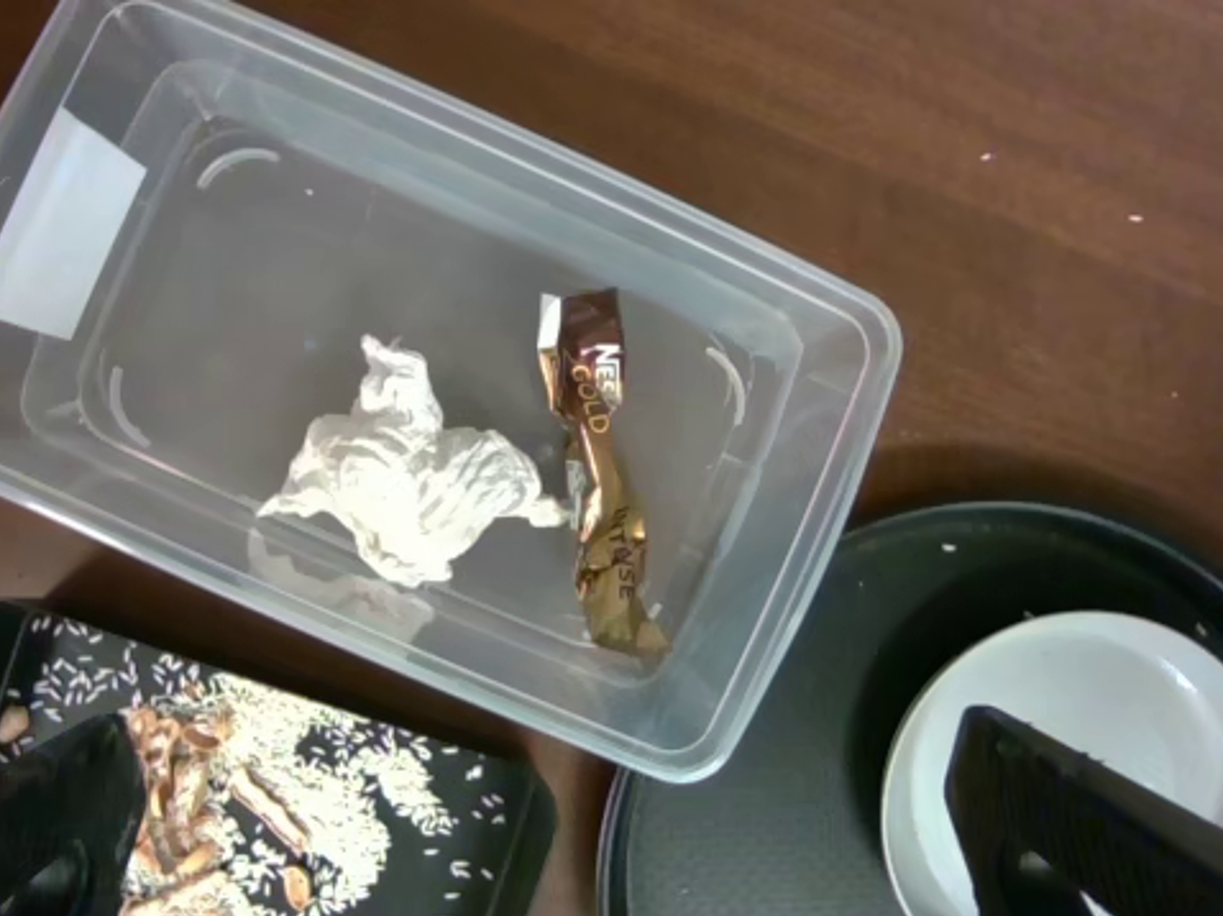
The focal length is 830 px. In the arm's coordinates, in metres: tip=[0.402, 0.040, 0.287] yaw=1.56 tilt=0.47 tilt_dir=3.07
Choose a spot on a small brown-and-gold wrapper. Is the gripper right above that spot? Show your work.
Small brown-and-gold wrapper: at (582, 331)
Where the gripper would land: (529, 545)
Offset right in the image: about 0.020 m
Offset up in the image: about 0.092 m
Image right, in the arm's axes = (cos(yaw), sin(yaw)) = (cos(1.56), sin(1.56)) = (0.011, 1.000)
Image up, in the arm's axes = (-sin(yaw), cos(yaw)) = (-1.000, 0.011)
Move = offset right * image right + offset up * image up = 0.020 * (0.011, 1.000) + 0.092 * (-1.000, 0.011) = (-0.092, 0.021) m
New position = tip + move = (0.402, 0.040) + (-0.092, 0.021) = (0.310, 0.061) m
Distance to move = sqrt((-0.092)^2 + 0.021^2) = 0.094 m
Lined up (within 0.02 m)? 0.094 >= 0.02, so no
